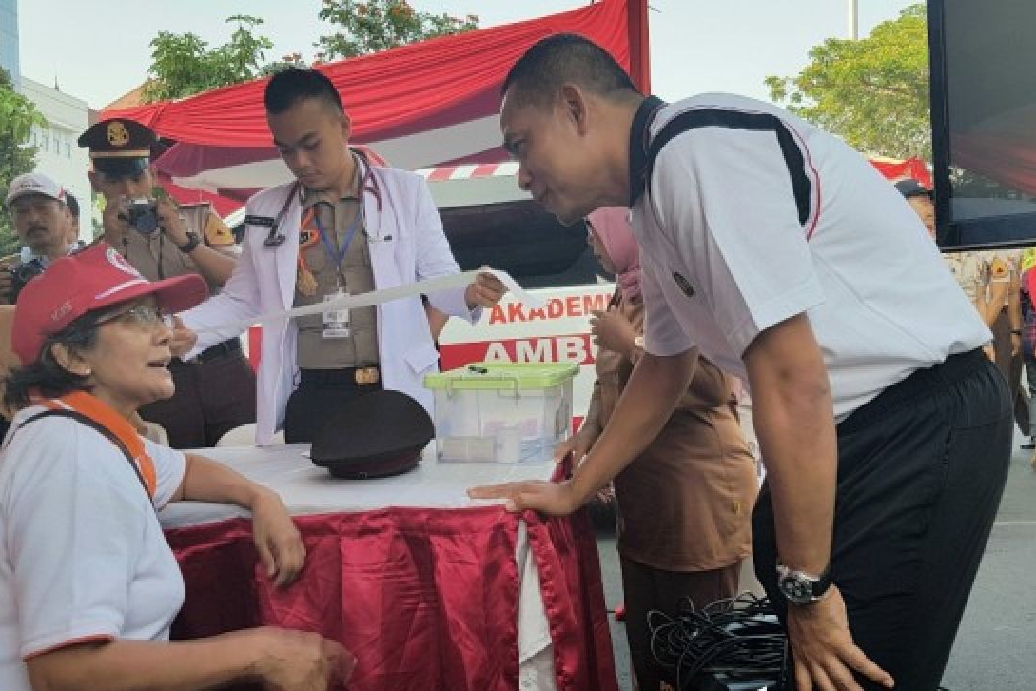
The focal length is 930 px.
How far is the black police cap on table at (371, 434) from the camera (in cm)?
197.8
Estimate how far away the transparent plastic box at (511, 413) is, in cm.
212.9
